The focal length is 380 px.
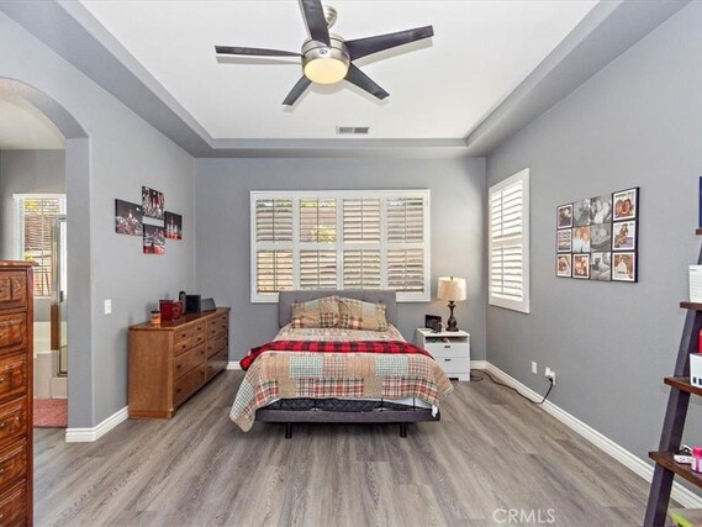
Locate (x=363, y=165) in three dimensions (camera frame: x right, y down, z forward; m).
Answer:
(0.17, -1.40, 5.49)

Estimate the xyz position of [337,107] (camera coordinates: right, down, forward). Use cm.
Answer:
(-15, -164, 402)

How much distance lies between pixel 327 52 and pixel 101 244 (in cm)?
250

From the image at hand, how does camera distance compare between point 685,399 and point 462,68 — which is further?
point 462,68

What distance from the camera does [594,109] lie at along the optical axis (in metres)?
3.23

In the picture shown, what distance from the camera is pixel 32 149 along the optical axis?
4.77 m

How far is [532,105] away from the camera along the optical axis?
376cm

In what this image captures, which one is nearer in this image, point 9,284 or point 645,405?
point 9,284

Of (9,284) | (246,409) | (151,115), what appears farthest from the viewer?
(151,115)

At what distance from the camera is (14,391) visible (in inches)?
65.9

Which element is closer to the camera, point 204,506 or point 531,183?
point 204,506

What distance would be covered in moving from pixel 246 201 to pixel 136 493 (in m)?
3.86

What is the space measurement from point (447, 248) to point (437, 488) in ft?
11.6

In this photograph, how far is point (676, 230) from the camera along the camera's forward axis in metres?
2.48

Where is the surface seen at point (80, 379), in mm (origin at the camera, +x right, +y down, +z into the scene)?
(-2262, 970, 3099)

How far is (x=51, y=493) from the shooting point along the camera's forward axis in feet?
7.86

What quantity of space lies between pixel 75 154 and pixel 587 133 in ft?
14.1

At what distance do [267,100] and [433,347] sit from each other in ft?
11.5

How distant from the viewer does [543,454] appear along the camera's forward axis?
2993 mm

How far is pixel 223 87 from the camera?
11.6 feet

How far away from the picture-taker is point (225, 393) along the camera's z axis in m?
4.33

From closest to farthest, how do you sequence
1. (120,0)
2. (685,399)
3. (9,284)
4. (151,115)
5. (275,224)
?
(9,284) → (685,399) → (120,0) → (151,115) → (275,224)

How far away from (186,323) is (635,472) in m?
3.90
